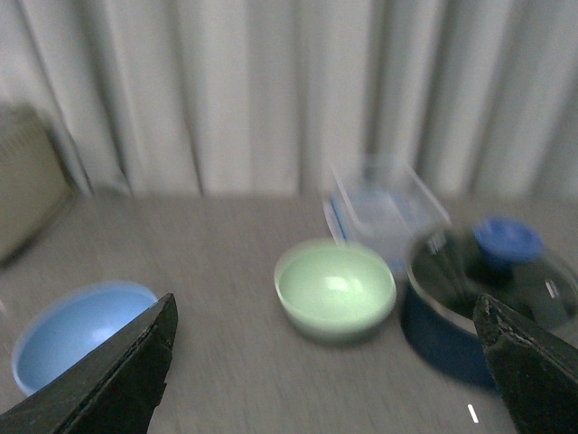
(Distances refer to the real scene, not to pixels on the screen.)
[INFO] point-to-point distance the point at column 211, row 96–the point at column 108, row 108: 0.18 meters
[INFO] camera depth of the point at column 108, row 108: 0.62 meters
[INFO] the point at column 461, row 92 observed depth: 0.62 meters
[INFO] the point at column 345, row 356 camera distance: 0.39 meters
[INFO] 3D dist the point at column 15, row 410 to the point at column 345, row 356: 0.36 meters
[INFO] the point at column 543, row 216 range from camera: 0.62 meters
